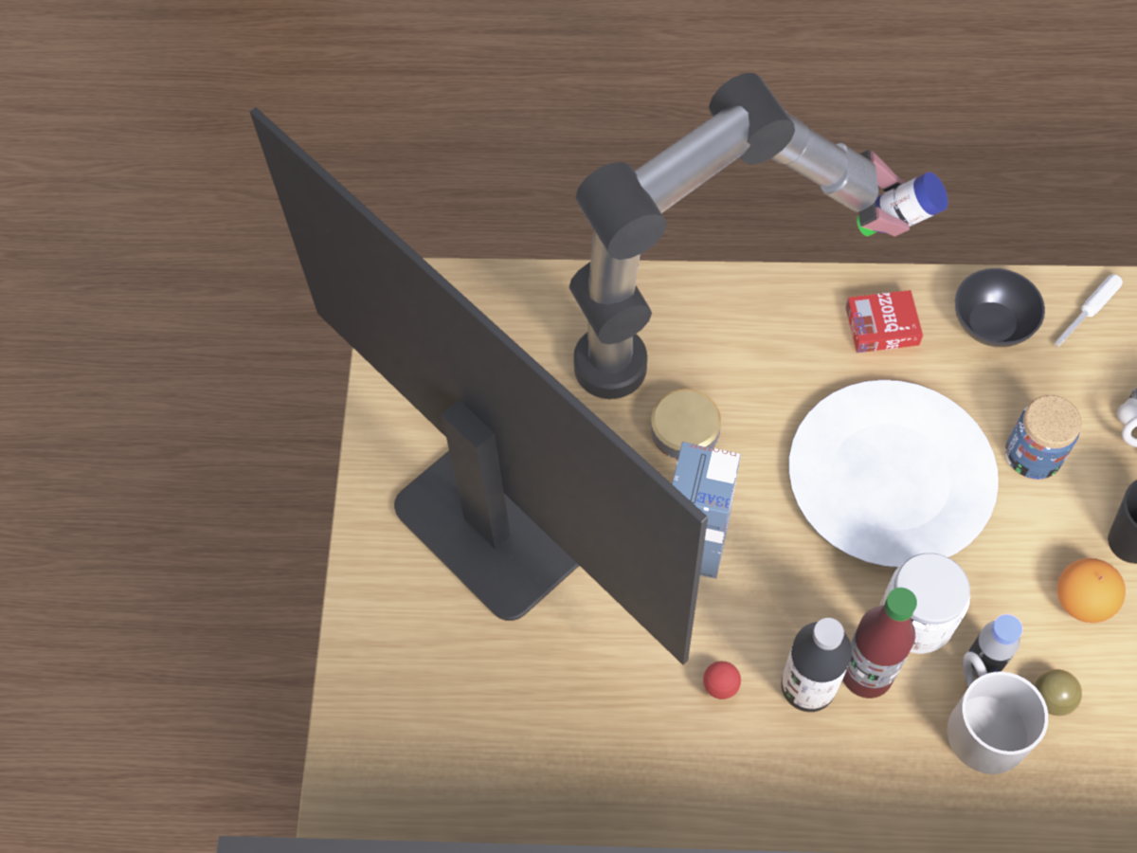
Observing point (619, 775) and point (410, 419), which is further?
point (410, 419)

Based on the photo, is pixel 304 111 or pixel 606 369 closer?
pixel 606 369

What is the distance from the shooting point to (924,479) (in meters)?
1.802

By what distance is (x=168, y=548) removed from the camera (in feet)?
8.293

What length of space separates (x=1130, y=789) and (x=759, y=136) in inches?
32.53

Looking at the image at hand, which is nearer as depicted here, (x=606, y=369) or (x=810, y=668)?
(x=810, y=668)

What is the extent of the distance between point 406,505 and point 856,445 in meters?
0.552

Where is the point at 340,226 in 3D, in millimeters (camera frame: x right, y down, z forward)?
(-225, -198, 1474)

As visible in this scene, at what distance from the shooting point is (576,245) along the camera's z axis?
2.787m

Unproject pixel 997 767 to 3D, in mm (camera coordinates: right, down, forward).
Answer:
(464, 369, 1615)

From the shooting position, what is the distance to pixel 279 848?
4.423 ft

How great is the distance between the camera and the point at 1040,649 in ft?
5.593

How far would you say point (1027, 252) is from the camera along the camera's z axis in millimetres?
2752

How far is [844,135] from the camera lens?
9.469 ft

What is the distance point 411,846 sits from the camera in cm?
134.6

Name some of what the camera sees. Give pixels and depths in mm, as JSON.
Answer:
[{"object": "mug", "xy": [996, 719], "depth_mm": 1665}, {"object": "ball", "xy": [1059, 691], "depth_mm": 1631}]

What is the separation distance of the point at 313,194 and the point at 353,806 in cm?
66.9

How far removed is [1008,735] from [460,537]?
66.2cm
